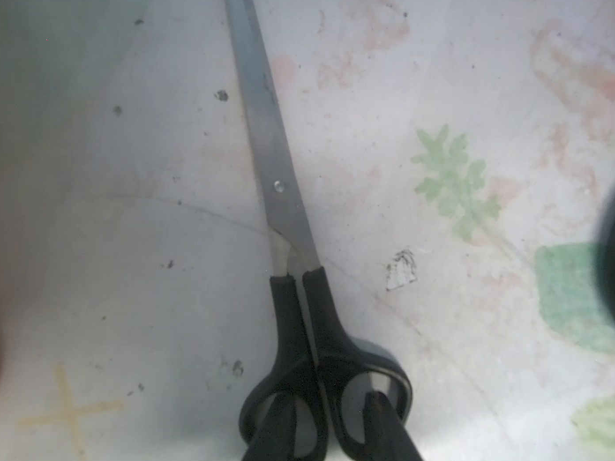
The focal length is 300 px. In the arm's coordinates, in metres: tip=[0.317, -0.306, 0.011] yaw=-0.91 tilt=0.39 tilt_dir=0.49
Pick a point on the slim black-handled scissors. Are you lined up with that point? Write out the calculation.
Slim black-handled scissors: at (317, 366)
Spot straight below the gripper: (331, 390)
Offset right in the image: about -0.004 m
Offset up in the image: about 0.011 m
Image right, in the arm's axes = (cos(yaw), sin(yaw)) = (cos(-0.91), sin(-0.91)) = (0.614, -0.790)
Image up, in the arm's axes = (-sin(yaw), cos(yaw)) = (0.790, 0.614)
Move = offset right * image right + offset up * image up = -0.004 * (0.614, -0.790) + 0.011 * (0.790, 0.614) = (0.006, 0.010) m
Target = tip + move = (0.317, -0.306) + (0.006, 0.010) = (0.323, -0.296) m
Length of the move = sqrt(0.006^2 + 0.010^2) = 0.012 m
Lined up (within 0.02 m)? 0.012 < 0.02, so yes
